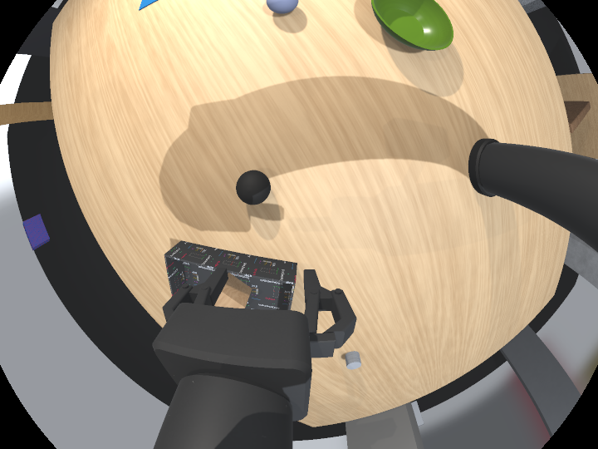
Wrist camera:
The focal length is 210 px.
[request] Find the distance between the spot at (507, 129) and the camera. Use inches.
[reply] 7.5 inches
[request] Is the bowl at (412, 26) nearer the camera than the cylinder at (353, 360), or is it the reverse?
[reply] the bowl
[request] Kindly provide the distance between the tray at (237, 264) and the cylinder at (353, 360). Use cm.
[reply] 28.9 centimetres
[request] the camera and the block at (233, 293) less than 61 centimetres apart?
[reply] yep
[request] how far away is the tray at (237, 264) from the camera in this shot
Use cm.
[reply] 25.0 centimetres
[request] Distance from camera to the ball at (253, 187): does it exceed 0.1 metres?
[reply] yep
